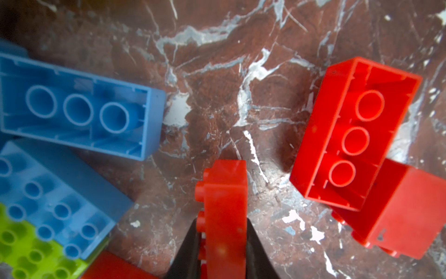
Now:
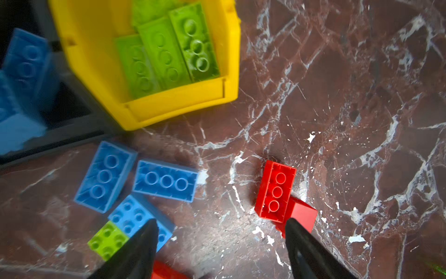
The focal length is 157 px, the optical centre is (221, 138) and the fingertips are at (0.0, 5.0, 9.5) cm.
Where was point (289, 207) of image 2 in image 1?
[386, 178]
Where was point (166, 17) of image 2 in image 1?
out of view
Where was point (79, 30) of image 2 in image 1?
out of view
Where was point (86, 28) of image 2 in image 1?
out of view
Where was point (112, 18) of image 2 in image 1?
out of view
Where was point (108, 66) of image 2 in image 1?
out of view
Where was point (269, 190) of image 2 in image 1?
[334, 136]
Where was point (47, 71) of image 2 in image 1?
out of view
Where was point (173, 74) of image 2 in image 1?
out of view
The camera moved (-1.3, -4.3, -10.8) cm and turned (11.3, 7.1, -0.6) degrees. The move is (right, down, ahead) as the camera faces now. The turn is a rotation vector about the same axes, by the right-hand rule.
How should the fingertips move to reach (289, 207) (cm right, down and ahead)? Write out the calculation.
In image 1: (386, 178)
Lens distortion: small
With the camera's turn undone = (386, 178) rotated by (-11.3, -7.1, 0.6) degrees = (358, 208)
Parallax in x = 358 − 289 = 69 px
Pixels from centre = 358 − 221 = 137 px
Depth = (focal length × move right − pixels from centre × move ahead) / parallax = (157 × (-1.3) − 137 × (-10.8)) / 69 = (-204.1 − (-1479.6)) / 69 = 1275.5 / 69 = 18.5 cm
Right of the camera ≈ 8.1 cm
Down from the camera ≈ 7.6 cm
Offset = (right, down, depth) − fingertips = (8.1, 7.6, 18.5) − (0.0, 5.0, 9.5) = (8.1, 2.6, 9.0) cm
If I closed now, would that point be between the fingertips? no
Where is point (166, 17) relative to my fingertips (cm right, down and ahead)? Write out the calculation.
In image 1: out of view, so can't triangulate
Estimated depth ≈ 15.1 cm
Right of the camera ≈ -5.3 cm
Down from the camera ≈ -11.0 cm
Offset = (right, down, depth) − fingertips = (-5.3, -11.0, 15.1) − (0.0, 5.0, 9.5) = (-5.3, -16.0, 5.6) cm
If I closed now, would that point be between the fingertips? no
